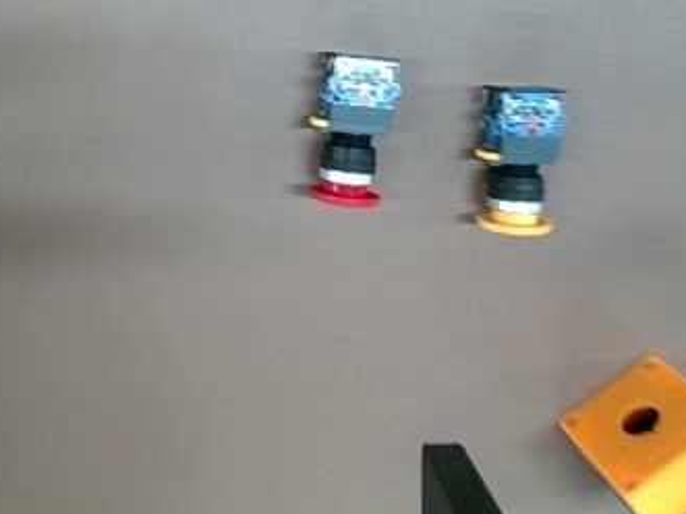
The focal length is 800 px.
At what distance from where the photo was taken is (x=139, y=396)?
455 millimetres

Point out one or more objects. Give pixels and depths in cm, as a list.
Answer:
- orange cube (664,438): 46.9 cm

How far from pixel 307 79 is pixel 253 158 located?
0.165 ft

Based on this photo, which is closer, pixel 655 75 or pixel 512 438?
pixel 655 75

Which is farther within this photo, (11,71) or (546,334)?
(546,334)

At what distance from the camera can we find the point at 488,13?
42.4cm

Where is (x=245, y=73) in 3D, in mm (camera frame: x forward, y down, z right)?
(407, -95, -50)

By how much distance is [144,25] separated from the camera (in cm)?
38.7

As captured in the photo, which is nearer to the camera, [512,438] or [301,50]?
[301,50]

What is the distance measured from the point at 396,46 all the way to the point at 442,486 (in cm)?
31.6

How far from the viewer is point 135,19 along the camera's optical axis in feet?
1.262

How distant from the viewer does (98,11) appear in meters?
0.379

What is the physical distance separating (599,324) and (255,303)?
0.679ft

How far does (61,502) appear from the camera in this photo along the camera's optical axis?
46.7 cm

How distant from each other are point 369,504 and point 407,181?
20.5 centimetres

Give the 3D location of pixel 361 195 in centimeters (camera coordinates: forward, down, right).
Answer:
(42.2, -3.2, 0.9)

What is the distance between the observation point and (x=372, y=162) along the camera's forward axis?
0.415 m

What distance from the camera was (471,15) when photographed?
0.423 metres
